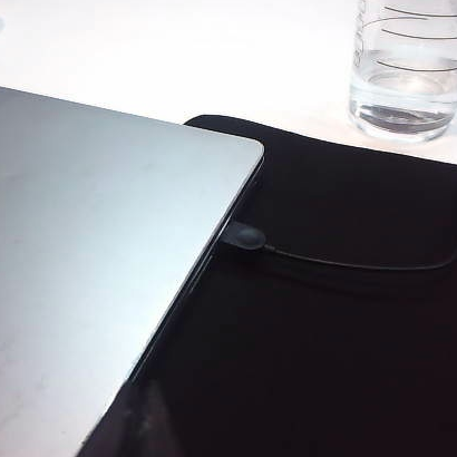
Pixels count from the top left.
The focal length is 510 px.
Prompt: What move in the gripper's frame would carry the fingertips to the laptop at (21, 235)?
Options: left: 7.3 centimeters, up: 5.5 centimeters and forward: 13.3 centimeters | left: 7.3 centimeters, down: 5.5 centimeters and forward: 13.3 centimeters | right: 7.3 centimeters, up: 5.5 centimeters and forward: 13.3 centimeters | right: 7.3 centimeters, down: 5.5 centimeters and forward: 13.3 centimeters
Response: left: 7.3 centimeters, down: 5.5 centimeters and forward: 13.3 centimeters

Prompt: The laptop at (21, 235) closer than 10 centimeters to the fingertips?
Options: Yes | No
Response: No

